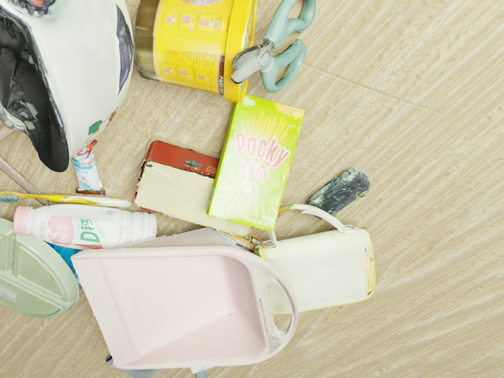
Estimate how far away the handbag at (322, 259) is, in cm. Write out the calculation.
Edges: (253, 253), (373, 253)
True size ~ 17.0 cm
Apparent size = 373 - 253 = 120 px
Focal length ~ 480 px
Distance from the camera = focal length * true size / apparent size = 480 * 17.0 / 120 = 68.0 cm
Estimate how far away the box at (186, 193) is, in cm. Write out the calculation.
Edges: (134, 196), (252, 228)
True size ~ 16.4 cm
Apparent size = sqrt((252 - 134)**2 + (228 - 196)**2) = 122 px
Distance from the camera = focal length * true size / apparent size = 480 * 16.4 / 122 = 64.5 cm
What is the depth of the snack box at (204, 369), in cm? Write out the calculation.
Edges: (197, 377), (273, 337)
True size ~ 14.6 cm
Apparent size = sqrt((273 - 197)**2 + (377 - 337)**2) = 86 px
Distance from the camera = focal length * true size / apparent size = 480 * 14.6 / 86 = 81.5 cm
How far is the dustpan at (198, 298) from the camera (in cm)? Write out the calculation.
Edges: (87, 298), (295, 298)
True size ~ 28.4 cm
Apparent size = 295 - 87 = 208 px
Distance from the camera = focal length * true size / apparent size = 480 * 28.4 / 208 = 65.5 cm
